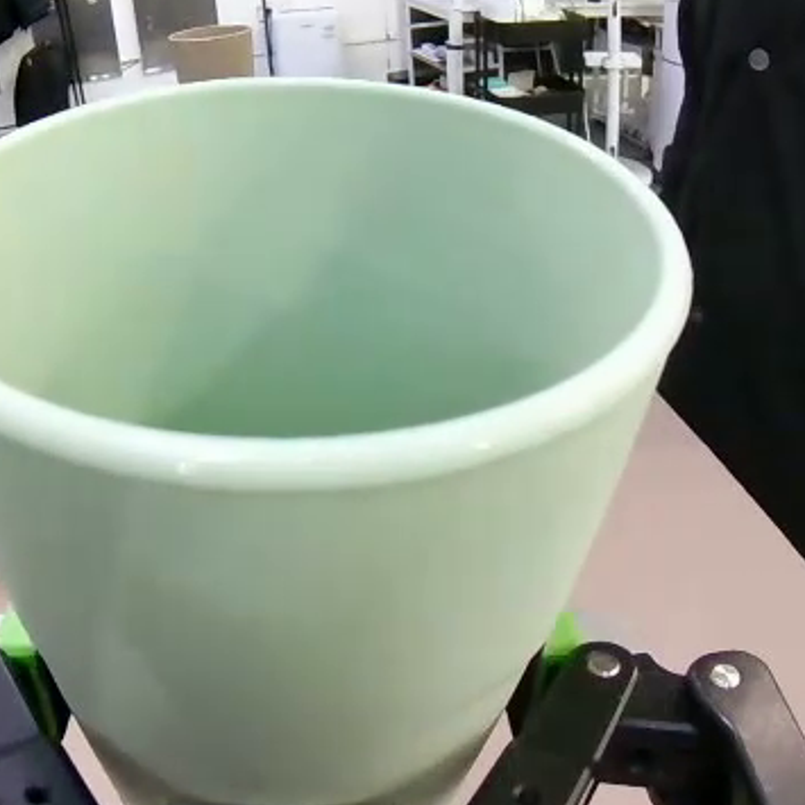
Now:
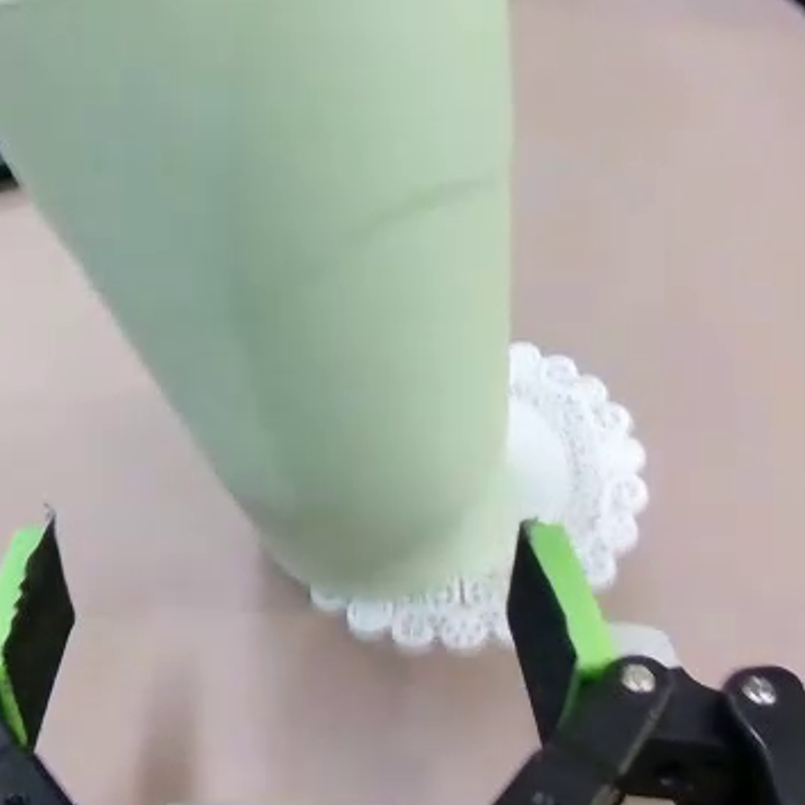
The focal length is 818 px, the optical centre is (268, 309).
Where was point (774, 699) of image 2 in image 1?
on the gripper
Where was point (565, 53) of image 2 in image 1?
hidden
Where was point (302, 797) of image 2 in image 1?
out of view
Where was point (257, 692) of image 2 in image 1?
out of view
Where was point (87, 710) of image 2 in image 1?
out of view
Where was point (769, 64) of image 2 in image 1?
[652, 493]
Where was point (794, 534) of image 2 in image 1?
out of view
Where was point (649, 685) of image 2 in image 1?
on the gripper
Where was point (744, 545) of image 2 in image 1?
out of view
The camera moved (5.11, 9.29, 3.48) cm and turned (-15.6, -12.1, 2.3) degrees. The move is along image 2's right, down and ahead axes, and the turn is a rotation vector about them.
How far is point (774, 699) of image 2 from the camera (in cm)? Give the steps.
In image 1: it moves with the camera, so can't triangulate
Depth by eye ≈ 7.6 cm
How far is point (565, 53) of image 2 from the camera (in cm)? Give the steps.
In image 1: hidden, so can't triangulate
Depth by eye ≈ 34.6 cm
